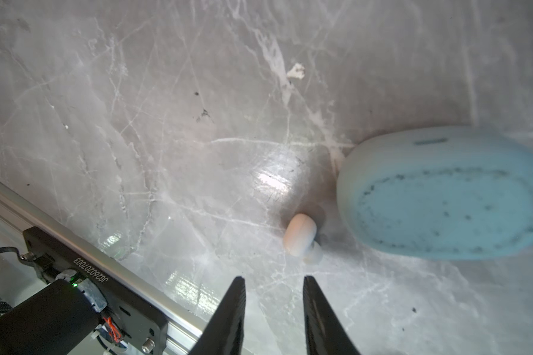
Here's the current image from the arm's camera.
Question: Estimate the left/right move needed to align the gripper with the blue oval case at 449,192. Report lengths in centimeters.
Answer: right by 5.2

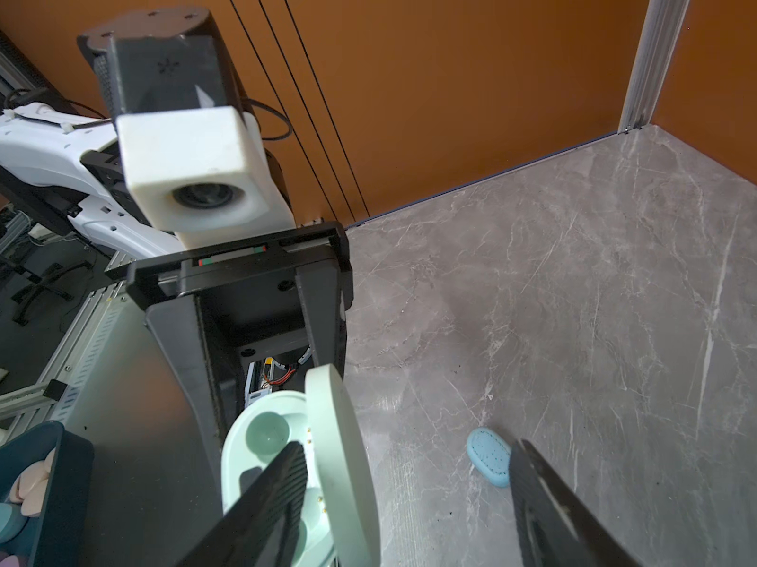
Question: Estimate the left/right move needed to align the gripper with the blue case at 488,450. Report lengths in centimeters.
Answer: right by 9.0

